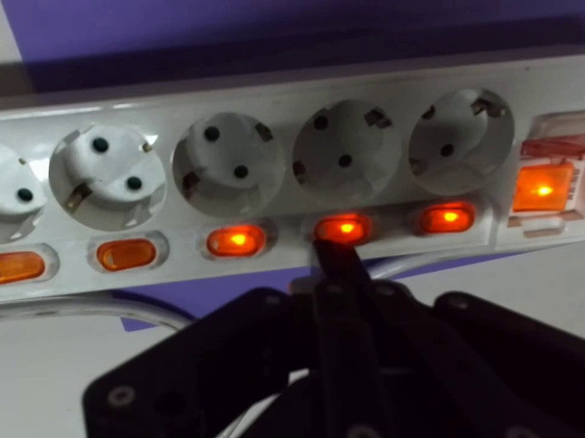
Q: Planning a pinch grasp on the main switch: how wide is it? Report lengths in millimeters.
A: 22 millimetres
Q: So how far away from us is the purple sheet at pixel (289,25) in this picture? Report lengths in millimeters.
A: 175 millimetres
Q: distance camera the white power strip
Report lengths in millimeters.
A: 176 millimetres
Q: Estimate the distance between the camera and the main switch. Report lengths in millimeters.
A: 175 millimetres
